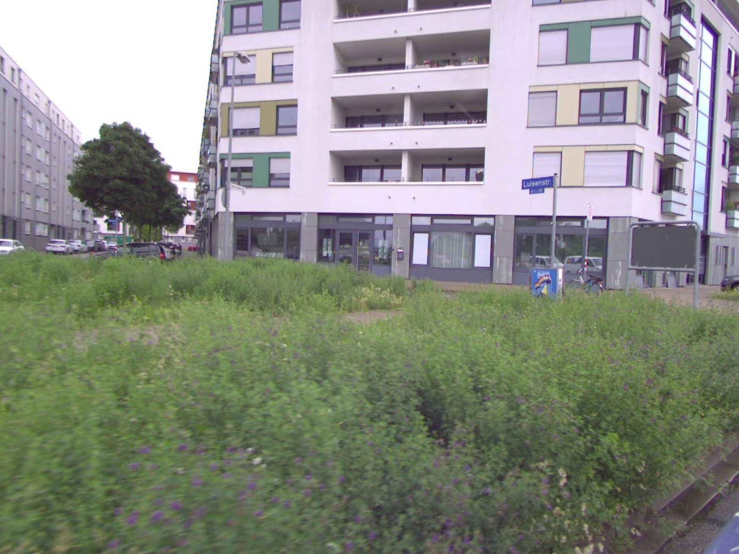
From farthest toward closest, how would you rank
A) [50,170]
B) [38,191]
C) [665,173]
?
[50,170] > [38,191] > [665,173]

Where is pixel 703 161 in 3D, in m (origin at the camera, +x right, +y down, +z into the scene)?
(19.65, -6.56, 30.36)

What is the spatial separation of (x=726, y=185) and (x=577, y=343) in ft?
115

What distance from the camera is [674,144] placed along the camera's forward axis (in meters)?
25.5

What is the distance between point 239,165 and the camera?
2822 cm

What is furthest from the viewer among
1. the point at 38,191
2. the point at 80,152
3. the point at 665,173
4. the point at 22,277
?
the point at 38,191

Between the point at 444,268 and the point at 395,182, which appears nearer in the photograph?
the point at 444,268

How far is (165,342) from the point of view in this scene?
4.50 metres

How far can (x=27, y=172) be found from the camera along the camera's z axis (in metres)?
52.4

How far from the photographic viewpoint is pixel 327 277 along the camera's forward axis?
42.4ft

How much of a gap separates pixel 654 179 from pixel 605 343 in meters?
23.4

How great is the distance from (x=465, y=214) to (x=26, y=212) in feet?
162

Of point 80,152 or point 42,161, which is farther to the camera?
point 42,161

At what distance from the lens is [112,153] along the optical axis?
88.6ft

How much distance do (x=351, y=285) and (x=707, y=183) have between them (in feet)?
92.9

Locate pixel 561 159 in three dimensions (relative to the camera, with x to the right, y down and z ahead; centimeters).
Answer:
(910, -537, 2423)

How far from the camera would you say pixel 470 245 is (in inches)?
1012

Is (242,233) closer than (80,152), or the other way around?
(80,152)

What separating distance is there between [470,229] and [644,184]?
26.8ft

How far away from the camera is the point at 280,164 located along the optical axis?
90.7 ft

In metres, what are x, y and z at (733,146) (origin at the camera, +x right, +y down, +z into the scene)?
(25.34, -8.76, 36.06)

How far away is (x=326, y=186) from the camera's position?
1059 inches

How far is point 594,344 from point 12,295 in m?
9.69
